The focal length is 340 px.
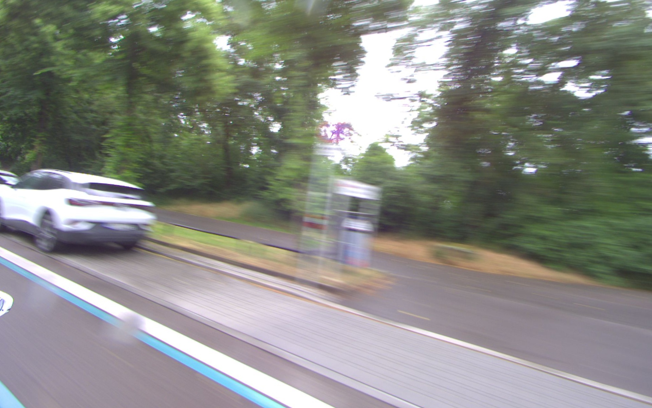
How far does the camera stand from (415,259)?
10.8 m

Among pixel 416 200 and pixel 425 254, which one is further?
pixel 416 200

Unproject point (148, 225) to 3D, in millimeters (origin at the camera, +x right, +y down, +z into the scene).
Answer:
(-3951, 456, 7485)

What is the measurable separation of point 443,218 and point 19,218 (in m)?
13.0

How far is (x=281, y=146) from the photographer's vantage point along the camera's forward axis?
17.7 meters

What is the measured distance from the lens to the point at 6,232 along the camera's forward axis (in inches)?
319

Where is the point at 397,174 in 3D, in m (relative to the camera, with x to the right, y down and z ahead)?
(2.70, -1.07, 12.68)

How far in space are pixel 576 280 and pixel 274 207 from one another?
12553mm

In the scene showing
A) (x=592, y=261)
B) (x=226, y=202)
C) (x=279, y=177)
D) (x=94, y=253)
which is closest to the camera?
(x=94, y=253)

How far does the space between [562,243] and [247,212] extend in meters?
12.6

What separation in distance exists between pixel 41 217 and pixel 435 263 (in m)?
9.90

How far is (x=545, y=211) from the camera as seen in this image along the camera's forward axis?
11.3 meters

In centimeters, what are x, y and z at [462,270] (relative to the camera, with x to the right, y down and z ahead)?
(402, 189, 981)

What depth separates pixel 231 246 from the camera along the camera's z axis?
8770 mm

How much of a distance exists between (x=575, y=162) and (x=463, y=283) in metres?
6.59

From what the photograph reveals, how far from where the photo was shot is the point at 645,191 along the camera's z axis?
12207mm

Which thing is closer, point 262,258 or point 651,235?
point 262,258

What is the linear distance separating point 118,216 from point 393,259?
24.2 ft

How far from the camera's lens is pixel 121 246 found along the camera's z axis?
8.00 m

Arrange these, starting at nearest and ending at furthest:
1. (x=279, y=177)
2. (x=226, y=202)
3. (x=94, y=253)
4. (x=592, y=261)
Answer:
1. (x=94, y=253)
2. (x=592, y=261)
3. (x=279, y=177)
4. (x=226, y=202)

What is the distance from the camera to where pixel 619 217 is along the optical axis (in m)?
11.4

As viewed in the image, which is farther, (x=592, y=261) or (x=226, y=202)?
(x=226, y=202)

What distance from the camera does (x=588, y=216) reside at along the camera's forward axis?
1194 cm
